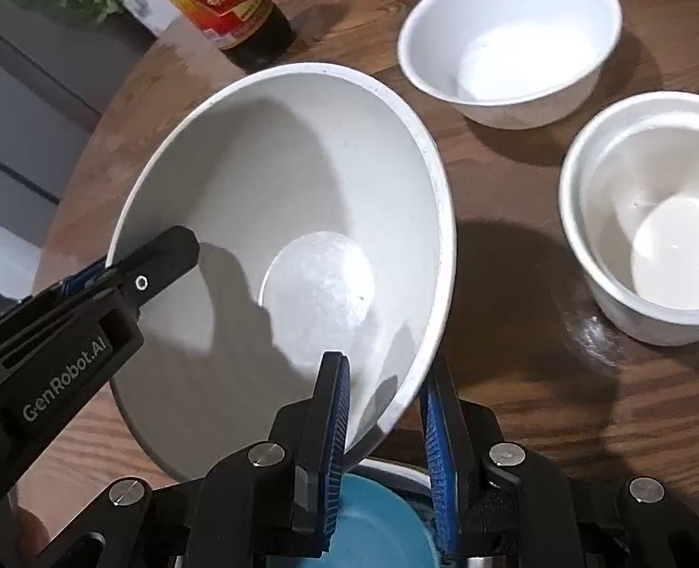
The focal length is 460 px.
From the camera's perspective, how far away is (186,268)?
0.174 metres

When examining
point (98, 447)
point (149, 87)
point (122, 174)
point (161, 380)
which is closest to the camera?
point (161, 380)

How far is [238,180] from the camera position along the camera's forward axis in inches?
6.98

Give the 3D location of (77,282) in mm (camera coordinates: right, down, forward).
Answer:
(-106, 1, 158)

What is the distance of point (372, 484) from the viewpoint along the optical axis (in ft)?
0.527

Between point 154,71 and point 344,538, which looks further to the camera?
point 154,71

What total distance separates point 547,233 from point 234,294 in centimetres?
13.9

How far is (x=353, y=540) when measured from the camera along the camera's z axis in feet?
0.581

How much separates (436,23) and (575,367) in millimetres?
191

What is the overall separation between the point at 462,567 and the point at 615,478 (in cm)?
6.8

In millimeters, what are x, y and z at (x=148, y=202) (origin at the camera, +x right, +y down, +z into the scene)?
(-81, -31, 171)

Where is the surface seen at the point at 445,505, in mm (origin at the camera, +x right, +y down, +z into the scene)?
(16, 40, 74)

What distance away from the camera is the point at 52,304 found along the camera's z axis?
159 mm

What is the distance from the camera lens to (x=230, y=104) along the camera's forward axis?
0.157m

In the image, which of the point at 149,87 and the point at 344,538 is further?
the point at 149,87

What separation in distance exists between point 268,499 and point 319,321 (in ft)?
0.347

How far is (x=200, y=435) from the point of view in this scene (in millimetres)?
152

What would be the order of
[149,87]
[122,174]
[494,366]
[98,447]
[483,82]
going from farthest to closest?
[149,87] > [122,174] > [98,447] > [483,82] > [494,366]

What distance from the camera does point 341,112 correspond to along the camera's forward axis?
0.475 feet

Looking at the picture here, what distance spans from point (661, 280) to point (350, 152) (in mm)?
133

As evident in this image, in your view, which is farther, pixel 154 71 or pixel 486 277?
pixel 154 71

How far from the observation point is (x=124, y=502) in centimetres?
6.7

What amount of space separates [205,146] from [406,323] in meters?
0.101
